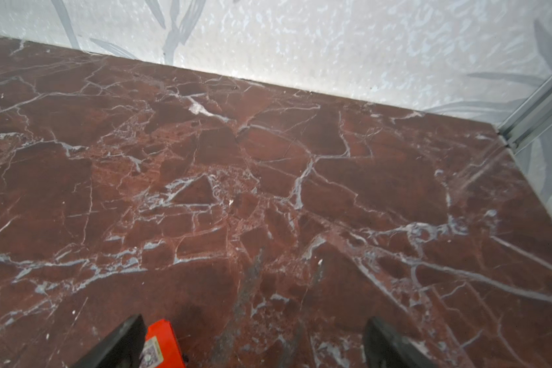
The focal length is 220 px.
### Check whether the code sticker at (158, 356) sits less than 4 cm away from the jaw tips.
no

